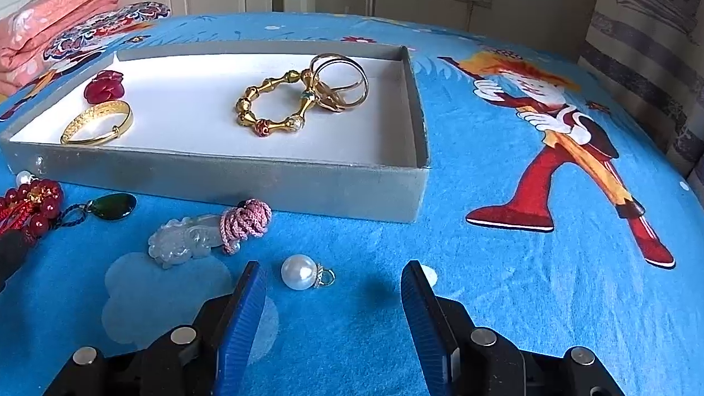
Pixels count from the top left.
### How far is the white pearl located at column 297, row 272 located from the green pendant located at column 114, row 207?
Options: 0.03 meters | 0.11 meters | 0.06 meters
0.11 meters

